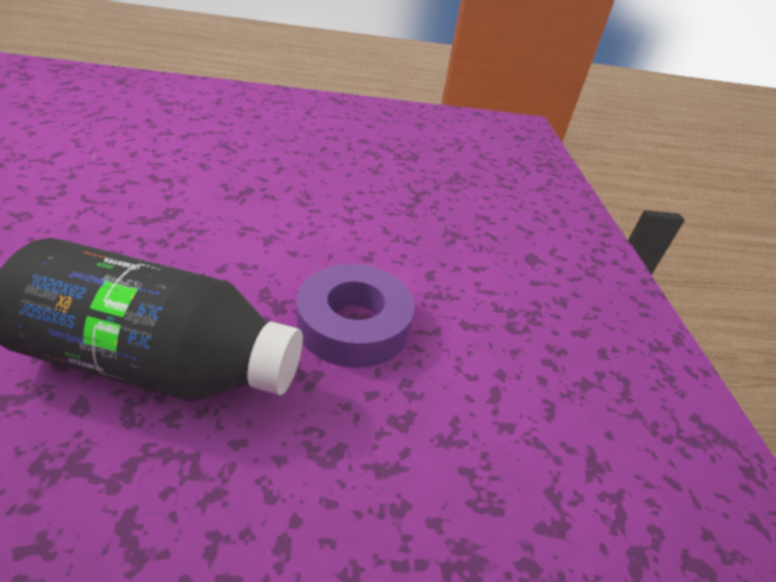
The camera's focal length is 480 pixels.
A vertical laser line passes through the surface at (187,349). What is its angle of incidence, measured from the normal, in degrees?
58
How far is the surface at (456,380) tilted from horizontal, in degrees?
0
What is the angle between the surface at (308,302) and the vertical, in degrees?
90
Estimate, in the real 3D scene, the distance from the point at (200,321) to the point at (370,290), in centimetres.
11
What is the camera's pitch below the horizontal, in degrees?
40
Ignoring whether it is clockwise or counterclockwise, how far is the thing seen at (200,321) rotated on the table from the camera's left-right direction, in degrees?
13
